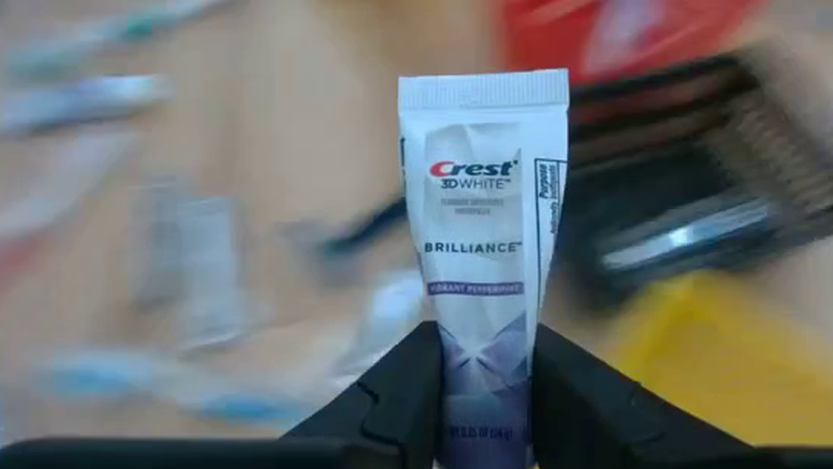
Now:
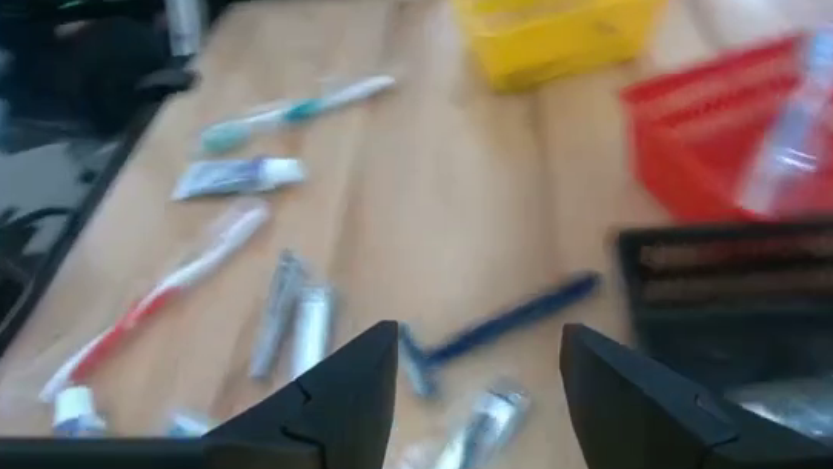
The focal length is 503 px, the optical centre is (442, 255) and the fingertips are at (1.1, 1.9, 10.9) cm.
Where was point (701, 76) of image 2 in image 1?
out of view
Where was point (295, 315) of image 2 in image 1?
[182, 232]
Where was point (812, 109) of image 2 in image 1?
out of view
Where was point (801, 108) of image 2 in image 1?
out of view
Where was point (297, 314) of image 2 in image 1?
[183, 230]
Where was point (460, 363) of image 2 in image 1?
[366, 248]
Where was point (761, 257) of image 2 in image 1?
[616, 113]
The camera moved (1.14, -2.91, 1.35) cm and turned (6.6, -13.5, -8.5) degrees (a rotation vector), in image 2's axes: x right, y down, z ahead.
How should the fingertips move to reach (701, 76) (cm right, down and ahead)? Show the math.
Match in image 1: out of view, so can't triangulate
Estimated depth ≈ 29.5 cm
Right of the camera ≈ 15.4 cm
Down from the camera ≈ -10.6 cm
From the fingertips = (right, down, depth) − fingertips = (15.4, -10.6, 29.5) − (1.1, 1.9, 10.9) = (14.3, -12.5, 18.6) cm
Between the fingers? no
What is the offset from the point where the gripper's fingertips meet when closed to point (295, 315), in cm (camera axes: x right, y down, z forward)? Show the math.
Match in image 1: (182, 232)
Lens distortion: small
With the camera's turn undone = (182, 232) rotated by (-6.6, 13.5, 8.5) degrees = (320, 263)
Disparity in y = 263 − 315 = -52 px
Pixels from centre = 263 − 255 = 8 px
Depth = (focal length × move down − pixels from centre × move ahead) / disparity = (503 × (-2.91) − 8 × 1.35) / (-52) = (-1463.73 − 10.8) / (-52) = -1474.53 / (-52) = 28.4 cm
Right of the camera = (x − centre x) × depth / focal length = (295 − 442) × 28.4 / 503 = -8.3 cm
Down from the camera = (y − centre y) × depth / focal length = (315 − 255) × 28.4 / 503 = 3.4 cm
From the fingertips = (right, down, depth) − fingertips = (-8.3, 3.4, 28.4) − (1.1, 1.9, 10.9) = (-9.4, 1.5, 17.5) cm
Between the fingers? no
